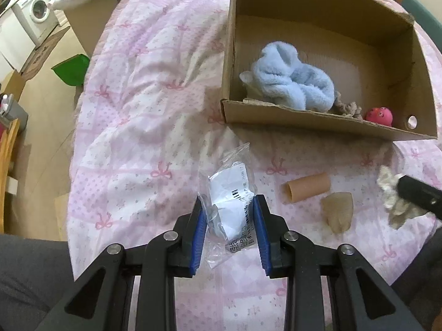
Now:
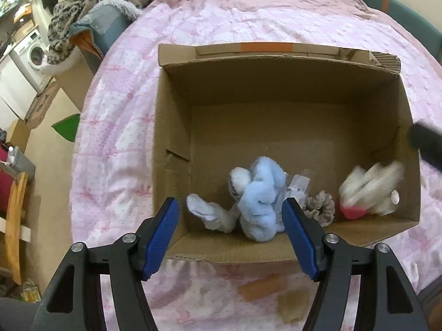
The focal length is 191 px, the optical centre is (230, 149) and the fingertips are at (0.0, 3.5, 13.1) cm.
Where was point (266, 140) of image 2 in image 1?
[305, 51]
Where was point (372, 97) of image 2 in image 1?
[390, 46]
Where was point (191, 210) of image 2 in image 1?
[244, 82]
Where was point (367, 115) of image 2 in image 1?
[384, 57]
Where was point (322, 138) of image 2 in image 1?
[350, 63]
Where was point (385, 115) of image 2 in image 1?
[401, 56]
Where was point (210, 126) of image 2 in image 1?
[256, 32]
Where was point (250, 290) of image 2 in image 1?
[294, 188]
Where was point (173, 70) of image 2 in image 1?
out of view
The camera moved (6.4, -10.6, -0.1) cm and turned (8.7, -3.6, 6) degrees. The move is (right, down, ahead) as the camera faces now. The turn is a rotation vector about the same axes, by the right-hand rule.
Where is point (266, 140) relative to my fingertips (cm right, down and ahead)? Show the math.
In image 1: (305, 51)
Lens distortion: too large to triangulate
Depth by eye: about 25.2 cm
Right of the camera: about 4.9 cm
Down from the camera: about -1.2 cm
From the fingertips = (right, down, depth) - fingertips = (4.9, -1.2, 25.2) - (0.0, 3.5, 13.1) = (4.9, -4.7, 12.1) cm
Between the fingers? no
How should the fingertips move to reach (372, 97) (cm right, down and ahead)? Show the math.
In image 1: (390, 46)
Lens distortion: too large to triangulate
Depth by eye: about 21.4 cm
Right of the camera: about 20.7 cm
Down from the camera: about -7.6 cm
From the fingertips = (right, down, depth) - fingertips = (20.7, -7.6, 21.4) - (0.0, 3.5, 13.1) = (20.7, -11.1, 8.3) cm
Between the fingers? no
